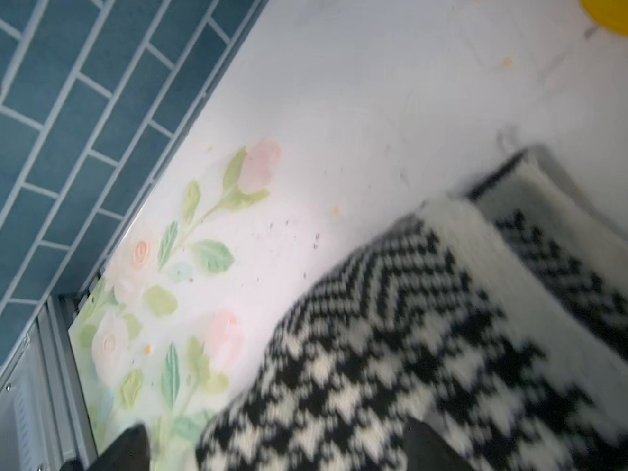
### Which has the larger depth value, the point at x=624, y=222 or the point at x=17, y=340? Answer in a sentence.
The point at x=17, y=340 is the more distant one.

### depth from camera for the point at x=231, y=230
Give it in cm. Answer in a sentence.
The depth is 25.8 cm.

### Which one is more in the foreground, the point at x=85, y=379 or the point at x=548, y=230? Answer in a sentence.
The point at x=548, y=230 sits closer.

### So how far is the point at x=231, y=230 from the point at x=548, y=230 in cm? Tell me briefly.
About 19.8 cm, straight-line.

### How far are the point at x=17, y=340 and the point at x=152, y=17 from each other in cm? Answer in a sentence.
That's roughly 43.6 cm.

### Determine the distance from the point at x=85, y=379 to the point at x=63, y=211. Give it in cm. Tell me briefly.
About 18.5 cm apart.

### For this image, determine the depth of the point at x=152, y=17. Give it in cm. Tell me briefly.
Maybe 30.3 cm.

